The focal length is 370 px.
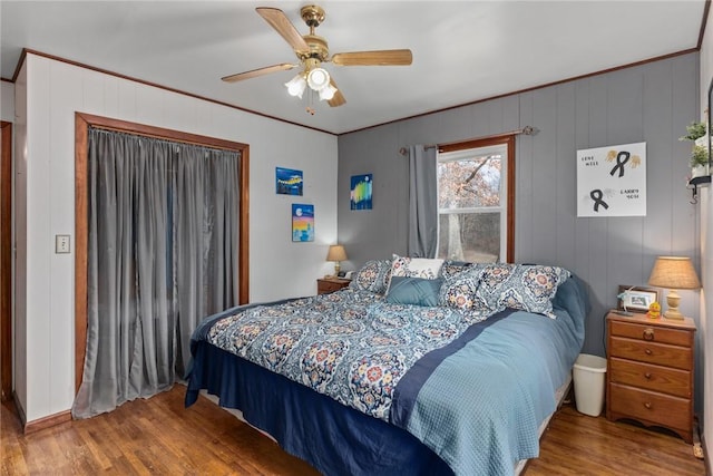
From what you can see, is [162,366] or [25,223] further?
[162,366]

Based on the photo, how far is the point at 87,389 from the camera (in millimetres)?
2727

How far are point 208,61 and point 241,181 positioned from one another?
4.11 ft

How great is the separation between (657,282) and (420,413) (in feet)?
6.44

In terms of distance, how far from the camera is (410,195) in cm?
399

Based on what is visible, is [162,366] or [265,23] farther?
[162,366]

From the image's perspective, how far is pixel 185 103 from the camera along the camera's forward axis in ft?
10.9

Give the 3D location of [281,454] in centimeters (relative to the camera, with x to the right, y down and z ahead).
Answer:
(-45, 129, 223)

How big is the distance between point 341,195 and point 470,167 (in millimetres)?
1688

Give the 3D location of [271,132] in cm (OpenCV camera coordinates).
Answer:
(-92, -114, 404)

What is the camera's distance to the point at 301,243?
4.36 meters

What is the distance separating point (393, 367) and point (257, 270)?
2580mm

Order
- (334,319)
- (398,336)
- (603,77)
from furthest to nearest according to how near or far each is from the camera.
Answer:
(603,77)
(334,319)
(398,336)

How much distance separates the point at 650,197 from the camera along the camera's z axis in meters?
2.73

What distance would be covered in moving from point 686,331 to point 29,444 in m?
4.17

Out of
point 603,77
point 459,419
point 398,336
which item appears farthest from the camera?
point 603,77

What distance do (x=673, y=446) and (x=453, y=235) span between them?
87.9 inches

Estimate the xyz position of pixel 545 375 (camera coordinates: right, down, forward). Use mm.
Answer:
(962, 698, 1907)

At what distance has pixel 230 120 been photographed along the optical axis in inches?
144

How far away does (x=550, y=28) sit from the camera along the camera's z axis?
2.29m

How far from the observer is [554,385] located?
6.64 ft

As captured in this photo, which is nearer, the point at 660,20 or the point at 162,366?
the point at 660,20

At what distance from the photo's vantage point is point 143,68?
2826 millimetres
